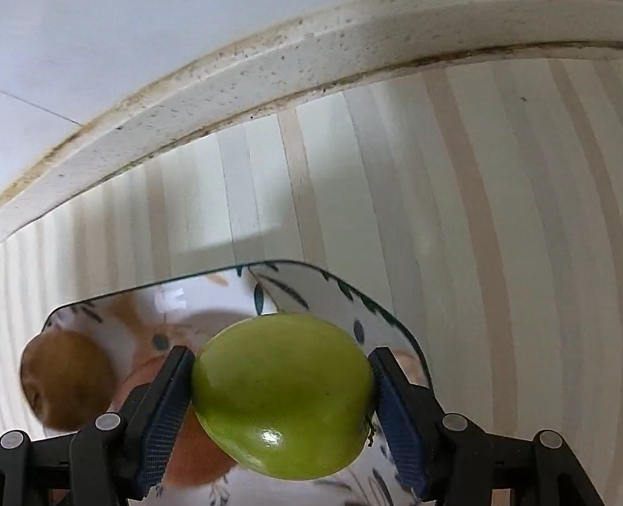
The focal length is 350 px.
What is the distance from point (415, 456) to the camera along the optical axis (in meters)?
0.068

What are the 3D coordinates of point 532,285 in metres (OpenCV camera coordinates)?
(0.109, 0.015, 0.145)

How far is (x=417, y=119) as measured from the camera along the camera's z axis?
0.167 meters

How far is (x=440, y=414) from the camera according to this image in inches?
3.09

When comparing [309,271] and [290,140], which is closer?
[309,271]

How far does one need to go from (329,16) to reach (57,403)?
9.72 inches

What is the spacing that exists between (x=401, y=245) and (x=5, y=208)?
0.303 m

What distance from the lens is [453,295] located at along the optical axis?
156 millimetres

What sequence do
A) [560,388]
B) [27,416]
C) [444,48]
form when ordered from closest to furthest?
[560,388] → [444,48] → [27,416]

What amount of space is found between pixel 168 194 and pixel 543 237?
0.214 metres

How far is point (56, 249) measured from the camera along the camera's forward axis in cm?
23.2

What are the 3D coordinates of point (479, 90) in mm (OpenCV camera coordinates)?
(92, -88, 159)

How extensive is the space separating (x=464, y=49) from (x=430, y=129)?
5.8 cm

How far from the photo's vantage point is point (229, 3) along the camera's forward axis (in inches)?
4.79

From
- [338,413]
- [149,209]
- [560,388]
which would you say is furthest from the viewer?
[149,209]

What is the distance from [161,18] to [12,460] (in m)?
0.168

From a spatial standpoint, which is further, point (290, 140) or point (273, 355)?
point (290, 140)

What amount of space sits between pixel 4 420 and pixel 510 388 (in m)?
0.486

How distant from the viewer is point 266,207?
18.5 cm

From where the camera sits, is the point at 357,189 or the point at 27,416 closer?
the point at 357,189

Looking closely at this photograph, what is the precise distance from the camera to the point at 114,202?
0.216 meters

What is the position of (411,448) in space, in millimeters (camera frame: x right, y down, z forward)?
(25, 46, 71)

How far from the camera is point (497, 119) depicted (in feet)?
0.510
